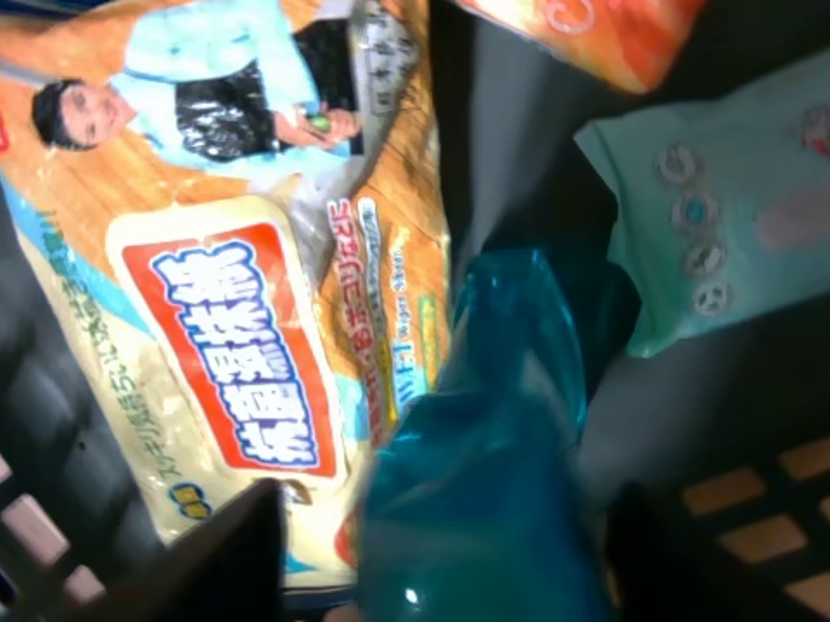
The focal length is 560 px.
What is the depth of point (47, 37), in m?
0.135
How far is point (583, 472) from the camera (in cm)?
21.6
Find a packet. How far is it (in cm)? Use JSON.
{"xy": [796, 187], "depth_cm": 16.5}
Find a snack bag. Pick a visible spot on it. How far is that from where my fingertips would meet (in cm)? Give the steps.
Where the fingertips would meet: at (440, 510), depth ≈ 9.5 cm
Snack bag: at (208, 126), depth ≈ 13.6 cm
Ahead = object depth - fingertip depth = 13.6 - 9.5 = 4.1 cm
Right of the fingertips ≈ -5.7 cm
Down from the fingertips ≈ -7.9 cm
Total distance = √(ahead² + right² + down²) = √(4.1² + (-5.7)² + (-7.9)²) = 10.6 cm
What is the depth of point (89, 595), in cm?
21.1
